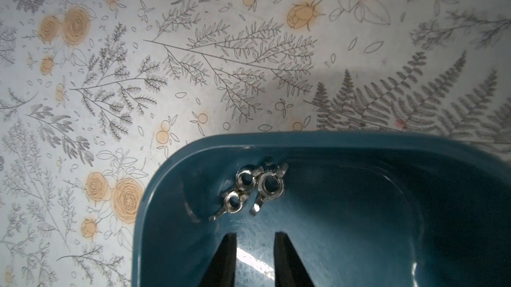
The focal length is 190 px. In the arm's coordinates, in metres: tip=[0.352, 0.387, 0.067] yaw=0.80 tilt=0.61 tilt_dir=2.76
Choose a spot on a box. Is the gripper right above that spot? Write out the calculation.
Box: pixel (397, 215)
Spot straight below the gripper: (271, 215)
Error right in the picture ≈ 0.080 m
Error up in the picture ≈ 0.007 m
Picture right, in the arm's axes = (cos(yaw), sin(yaw)) = (cos(0.80), sin(0.80)) = (0.697, 0.717)
Picture up, in the arm's axes = (-sin(yaw), cos(yaw)) = (-0.717, 0.697)
Move = error right × picture right + error up × picture up = 0.080 × (0.697, 0.717) + 0.007 × (-0.717, 0.697) = (0.051, 0.062) m
New position = tip + move = (0.352, 0.387) + (0.051, 0.062) = (0.403, 0.449) m
Distance to move = √(0.051² + 0.062²) = 0.080 m
Lined up (within 0.02 m)? 0.080 ≥ 0.02, so no
